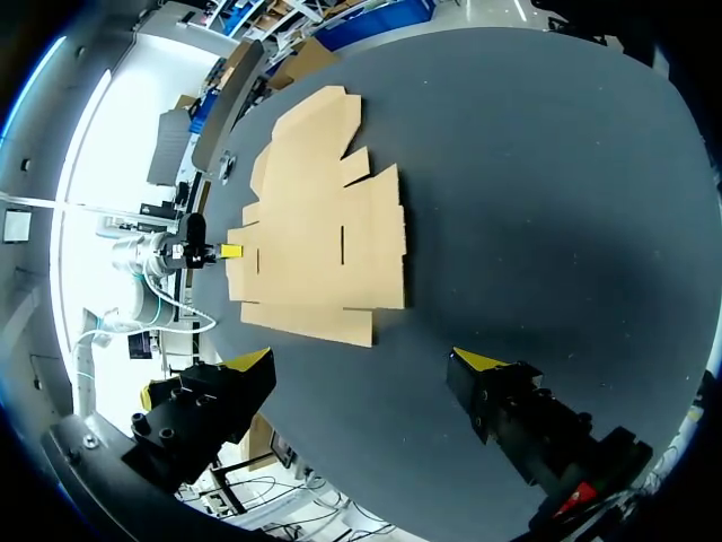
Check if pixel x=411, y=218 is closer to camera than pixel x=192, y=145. yes
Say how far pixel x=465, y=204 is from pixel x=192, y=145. Looks like 2773 millimetres.
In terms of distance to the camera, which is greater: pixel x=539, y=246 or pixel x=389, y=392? That would be pixel x=389, y=392.
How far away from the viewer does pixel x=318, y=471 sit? Maybe 265 millimetres.
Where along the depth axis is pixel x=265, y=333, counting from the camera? That's 354 millimetres.
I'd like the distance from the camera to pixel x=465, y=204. 188 millimetres.
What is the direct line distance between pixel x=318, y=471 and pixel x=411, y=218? 377 millimetres
